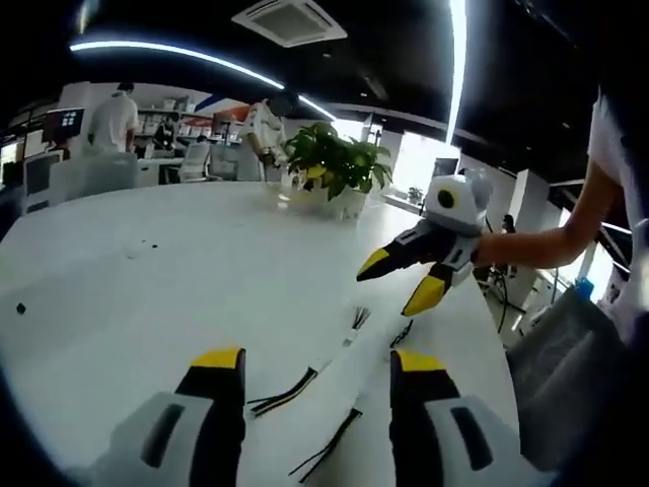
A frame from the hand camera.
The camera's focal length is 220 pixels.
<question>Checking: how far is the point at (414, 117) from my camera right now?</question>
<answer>409.8 cm.</answer>
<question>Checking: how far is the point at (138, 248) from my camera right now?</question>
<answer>26.1 cm.</answer>
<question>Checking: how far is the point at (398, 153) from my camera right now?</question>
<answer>481.6 cm.</answer>
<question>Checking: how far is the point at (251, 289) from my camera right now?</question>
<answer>26.3 cm.</answer>
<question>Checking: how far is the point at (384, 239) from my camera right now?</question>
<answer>64.0 cm.</answer>
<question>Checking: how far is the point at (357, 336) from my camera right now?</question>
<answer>23.0 cm.</answer>
